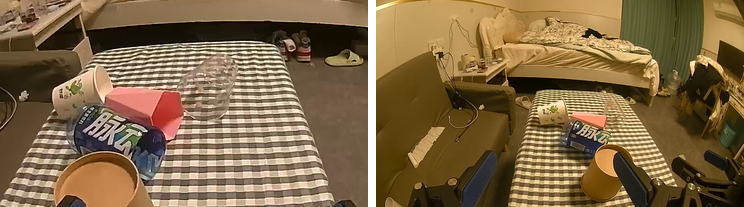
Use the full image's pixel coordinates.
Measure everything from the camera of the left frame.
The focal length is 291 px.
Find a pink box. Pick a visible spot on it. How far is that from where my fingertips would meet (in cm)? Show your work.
Where the fingertips would meet: at (211, 197), depth ≈ 12.9 cm
Pink box: at (146, 106), depth ≈ 33.5 cm
Ahead = object depth - fingertip depth = 33.5 - 12.9 = 20.6 cm
Right of the fingertips ≈ -7.5 cm
Down from the fingertips ≈ -4.9 cm
Straight-line distance = √(ahead² + right² + down²) = √(20.6² + (-7.5)² + (-4.9)²) = 22.5 cm
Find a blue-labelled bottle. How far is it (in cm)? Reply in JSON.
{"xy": [115, 137], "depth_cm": 28.7}
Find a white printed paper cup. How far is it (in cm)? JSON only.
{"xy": [80, 91], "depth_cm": 37.6}
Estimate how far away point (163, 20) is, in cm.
143.4
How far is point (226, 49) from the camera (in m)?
0.57
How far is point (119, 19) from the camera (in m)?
1.44
